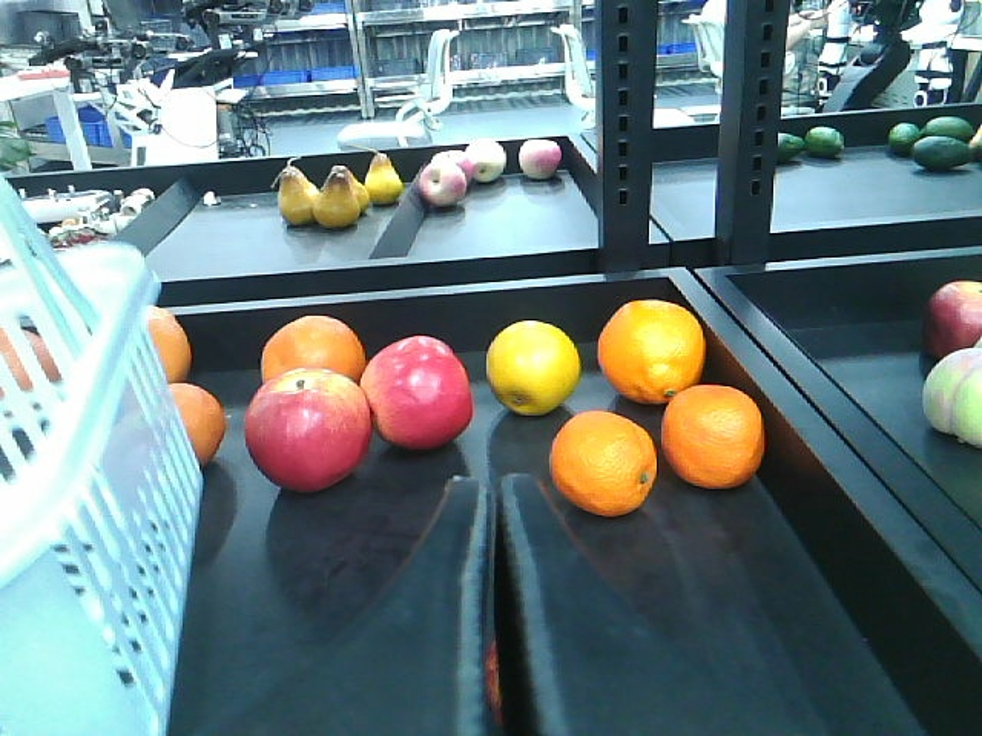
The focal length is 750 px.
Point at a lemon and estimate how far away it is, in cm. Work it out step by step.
Position in the image: (533, 359)
Opposite edges: (533, 321), (533, 414)
Size in the image = 414 − 321 = 93 px
Actual size ≈ 8.4 cm
Distance = focal length × actual size ÷ size in the image = 750 × 8.4 ÷ 93 = 67.7 cm
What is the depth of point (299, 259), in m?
1.154
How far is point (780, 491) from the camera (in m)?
0.546
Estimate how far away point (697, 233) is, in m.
0.910
